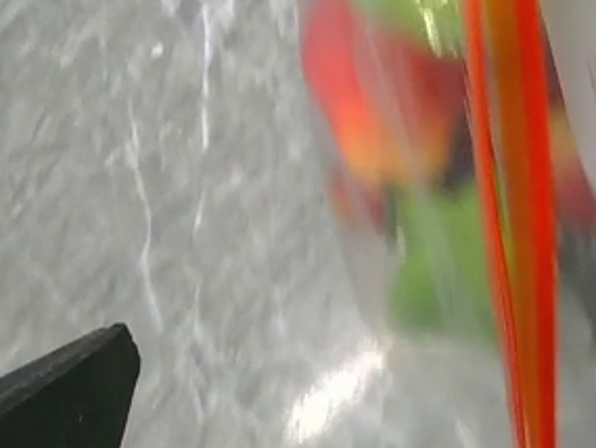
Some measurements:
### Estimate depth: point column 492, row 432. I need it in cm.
39.6 cm.

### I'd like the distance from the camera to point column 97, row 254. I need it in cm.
48.3 cm.

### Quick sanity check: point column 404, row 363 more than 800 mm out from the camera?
No.

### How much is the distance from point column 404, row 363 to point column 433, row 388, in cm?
2.0 cm.

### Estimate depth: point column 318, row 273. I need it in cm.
43.7 cm.

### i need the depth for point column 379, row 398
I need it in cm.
41.8 cm.

